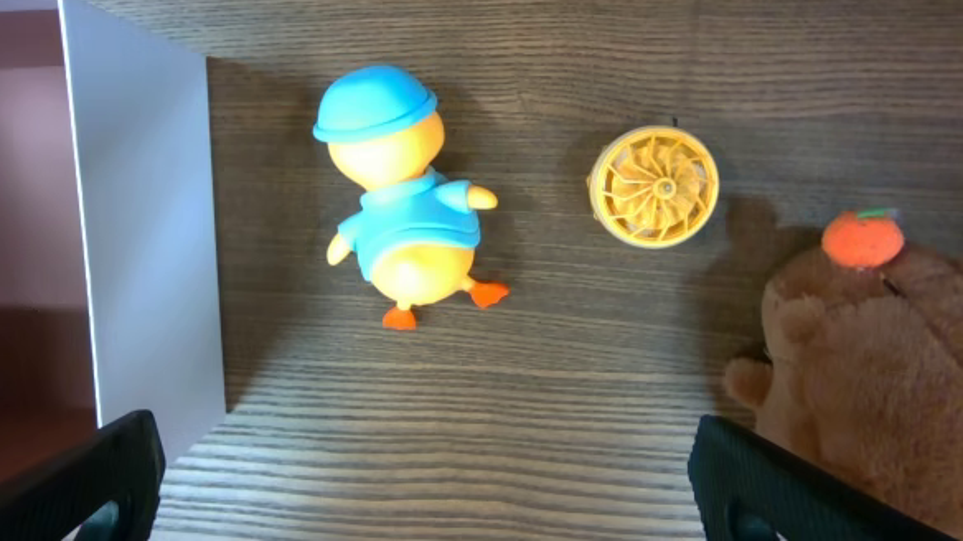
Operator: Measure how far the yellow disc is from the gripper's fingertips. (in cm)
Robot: 16.3 centimeters.
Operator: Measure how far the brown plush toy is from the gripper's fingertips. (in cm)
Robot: 17.4 centimeters.
